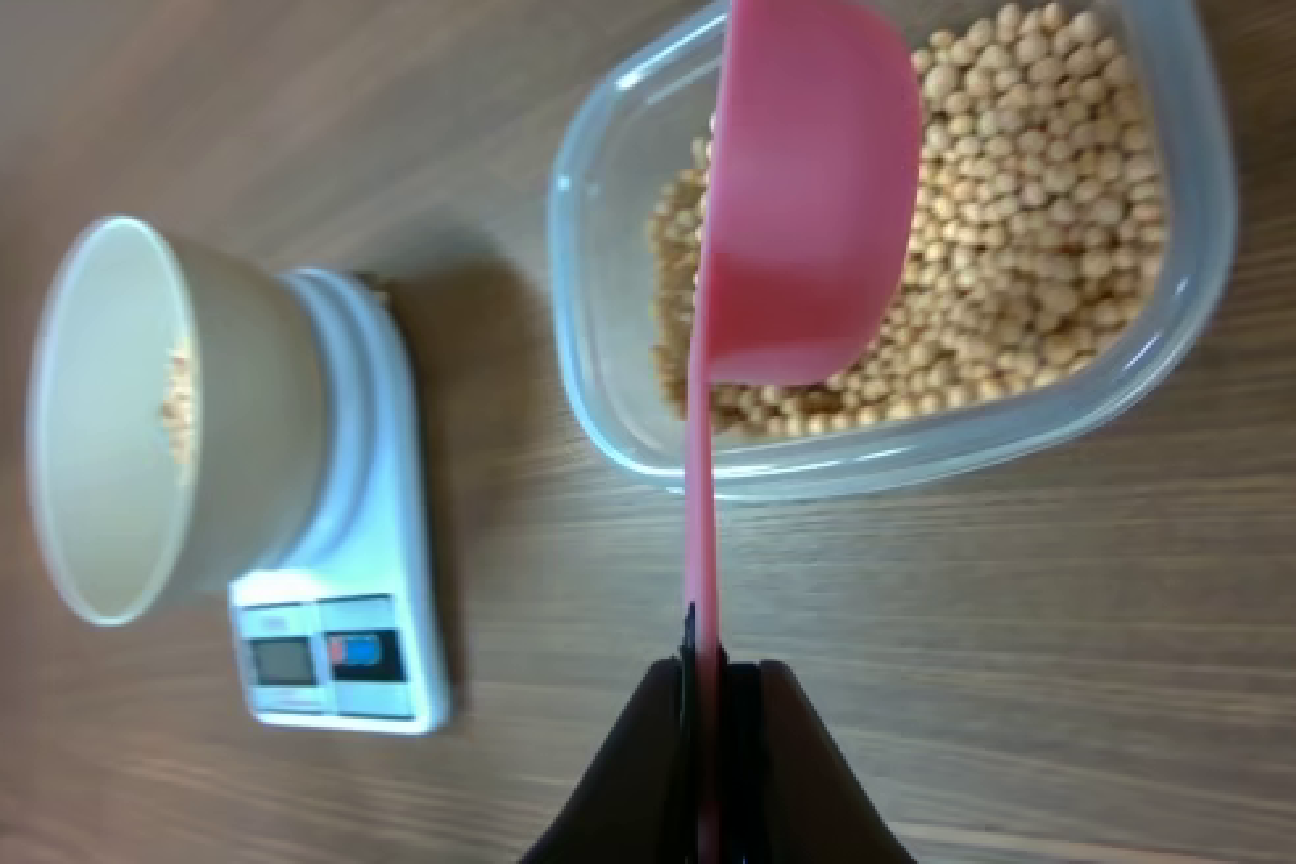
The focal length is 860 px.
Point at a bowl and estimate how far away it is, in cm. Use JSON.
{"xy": [214, 530], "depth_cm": 31.8}
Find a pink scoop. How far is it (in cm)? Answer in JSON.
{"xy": [817, 109], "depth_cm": 12.3}
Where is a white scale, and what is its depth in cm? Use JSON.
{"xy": [330, 612], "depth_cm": 39.2}
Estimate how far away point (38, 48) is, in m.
0.627
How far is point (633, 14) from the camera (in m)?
0.325
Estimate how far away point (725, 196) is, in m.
0.121
